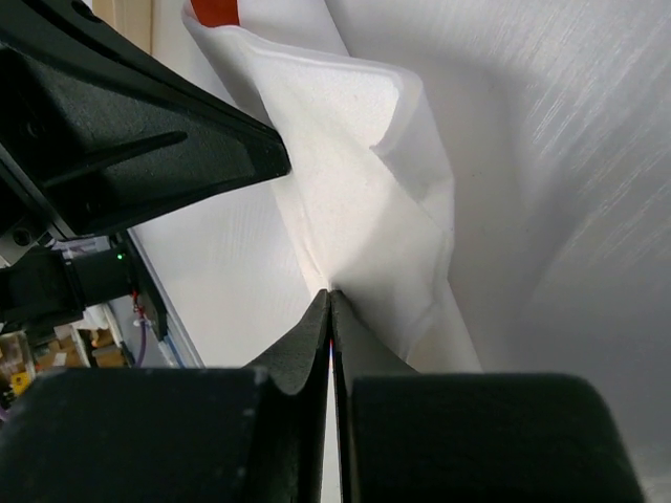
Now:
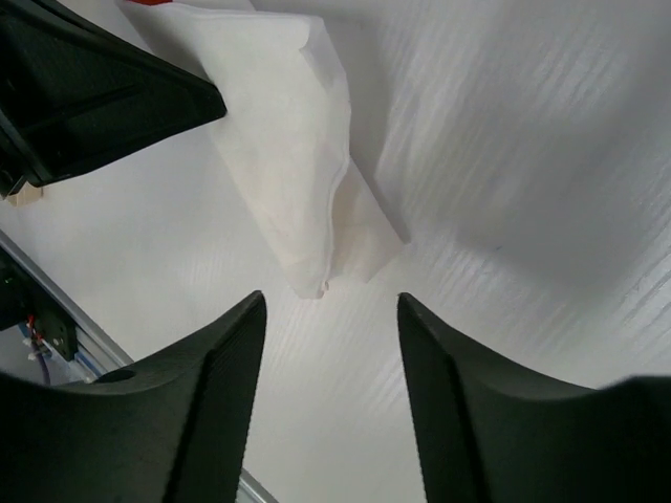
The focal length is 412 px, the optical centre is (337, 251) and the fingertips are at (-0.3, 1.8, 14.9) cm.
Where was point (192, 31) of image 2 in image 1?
[251, 67]
